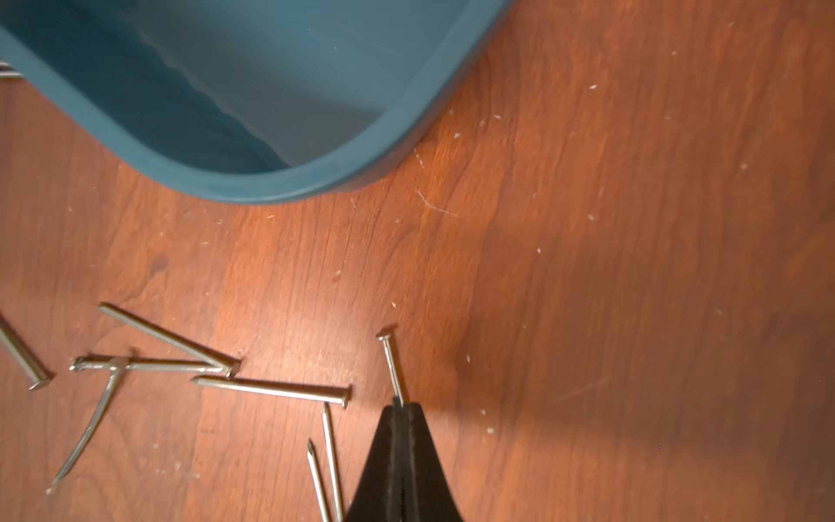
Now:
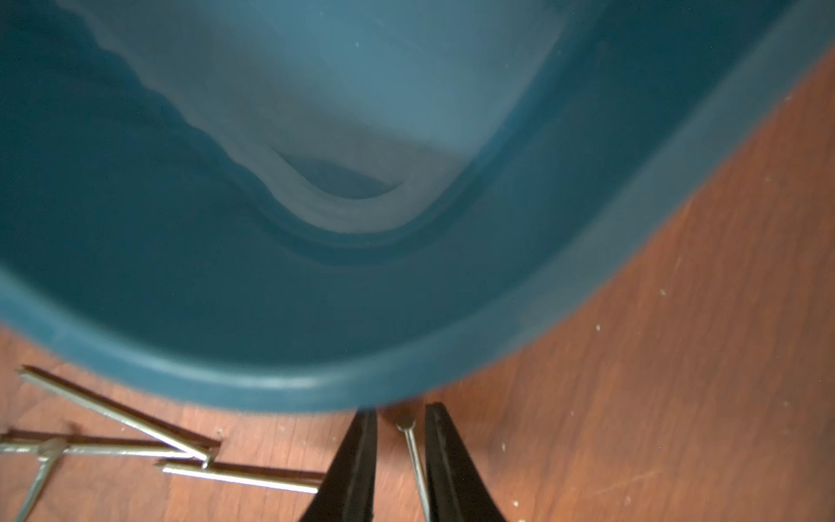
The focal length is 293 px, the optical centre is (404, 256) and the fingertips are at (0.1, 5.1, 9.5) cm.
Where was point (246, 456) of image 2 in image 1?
[260, 372]
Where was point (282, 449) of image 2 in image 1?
[288, 364]
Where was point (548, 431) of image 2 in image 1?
[505, 343]
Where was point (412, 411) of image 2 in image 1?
[389, 326]
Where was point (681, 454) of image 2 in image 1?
[628, 362]
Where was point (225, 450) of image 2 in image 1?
[244, 367]
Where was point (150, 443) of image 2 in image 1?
[188, 361]
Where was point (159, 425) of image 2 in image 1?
[195, 346]
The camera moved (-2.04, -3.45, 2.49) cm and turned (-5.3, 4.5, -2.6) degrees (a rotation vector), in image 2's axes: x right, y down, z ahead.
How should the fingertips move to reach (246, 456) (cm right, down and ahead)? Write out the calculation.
In image 1: (260, 372)
Lens distortion: small
With the camera's turn undone = (260, 372) rotated by (5.3, -4.5, 2.6) degrees = (231, 339)
Parallax in y = 339 - 456 = -117 px
Pixels from centre = 339 - 256 = 83 px
Depth = (focal length * move down - pixels from centre * move ahead) / parallax = (293 * (-3.45) - 83 * 2.49) / (-117) = (-1010.85 - 206.67) / (-117) = -1217.52 / (-117) = 10.4 cm
Right of the camera ~ -5.6 cm
Down from the camera ~ 6.6 cm
Offset = (right, down, depth) - fingertips = (-5.6, 6.6, 10.4) - (0.1, 5.1, 9.5) = (-5.7, 1.5, 0.9) cm
Is that point where the fingertips would close? no
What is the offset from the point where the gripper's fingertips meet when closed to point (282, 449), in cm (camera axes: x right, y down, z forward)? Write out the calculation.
In image 1: (288, 364)
Lens distortion: small
With the camera's turn undone = (288, 364) rotated by (5.3, -4.5, 2.6) degrees = (260, 331)
Parallax in y = 331 - 449 = -118 px
Pixels from centre = 331 - 256 = 75 px
Depth = (focal length * move down - pixels from centre * move ahead) / parallax = (293 * (-3.45) - 75 * 2.49) / (-118) = (-1010.85 - 186.75) / (-118) = -1197.6 / (-118) = 10.1 cm
Right of the camera ~ -4.2 cm
Down from the camera ~ 6.2 cm
Offset = (right, down, depth) - fingertips = (-4.2, 6.2, 10.1) - (0.1, 5.1, 9.5) = (-4.3, 1.1, 0.6) cm
Is that point where the fingertips would close? maybe
